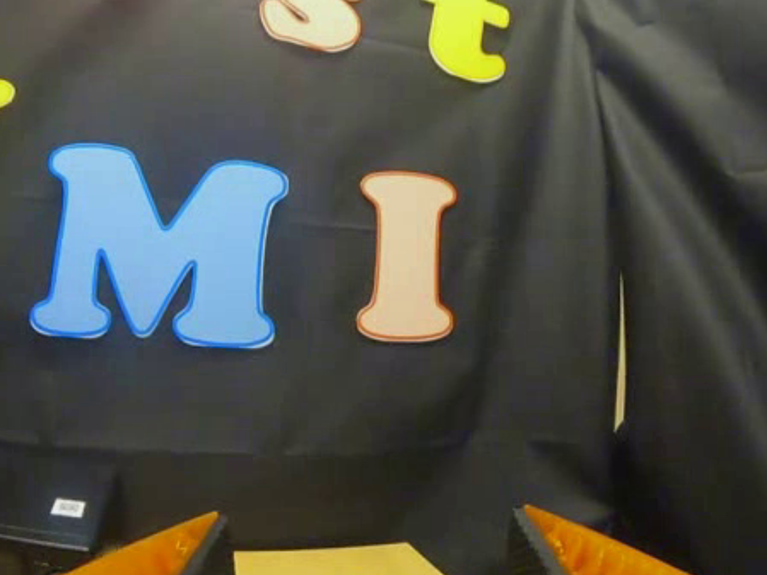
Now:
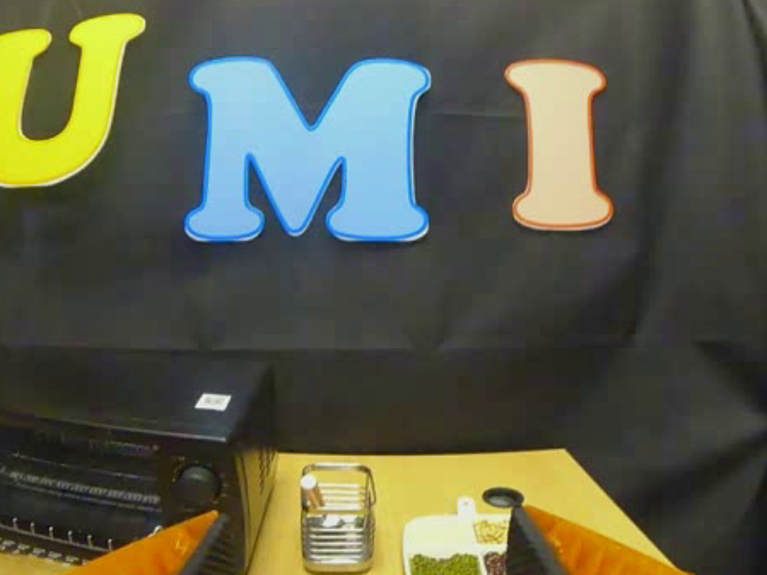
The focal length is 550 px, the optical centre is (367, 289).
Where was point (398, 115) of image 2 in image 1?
[252, 221]
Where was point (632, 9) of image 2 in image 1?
[493, 120]
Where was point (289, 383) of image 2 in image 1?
[137, 487]
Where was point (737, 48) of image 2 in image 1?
[588, 163]
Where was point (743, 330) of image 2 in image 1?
[577, 431]
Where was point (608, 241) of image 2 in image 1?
[448, 351]
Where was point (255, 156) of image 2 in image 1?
[106, 252]
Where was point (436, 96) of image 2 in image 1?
[291, 204]
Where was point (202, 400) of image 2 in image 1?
[57, 505]
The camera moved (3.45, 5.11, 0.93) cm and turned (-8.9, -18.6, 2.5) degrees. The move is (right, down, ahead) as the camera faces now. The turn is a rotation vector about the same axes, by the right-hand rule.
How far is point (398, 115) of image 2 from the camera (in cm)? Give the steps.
In image 1: (252, 221)
Lens distortion: too large to triangulate
Depth by eye ≈ 76.4 cm
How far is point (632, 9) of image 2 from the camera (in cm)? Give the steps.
In image 1: (493, 120)
Lens distortion: too large to triangulate
Depth by eye ≈ 75.4 cm
